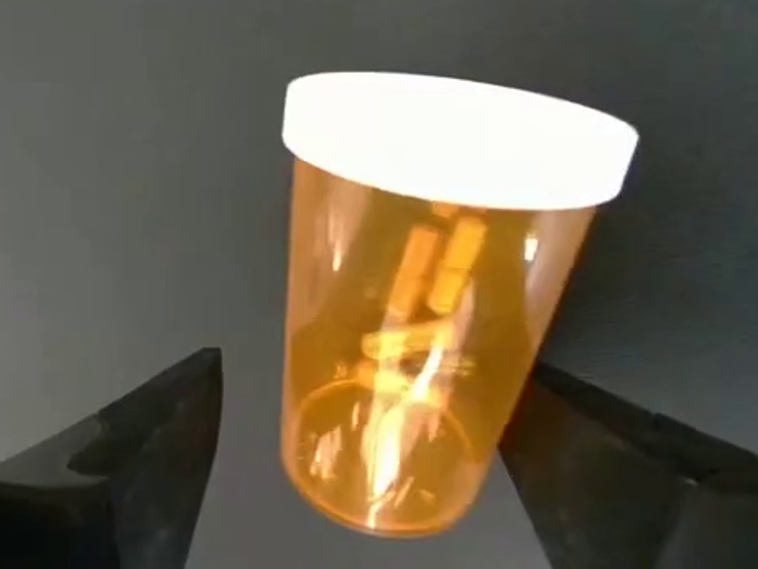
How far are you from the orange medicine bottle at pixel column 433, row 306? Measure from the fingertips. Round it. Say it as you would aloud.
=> Four centimetres.
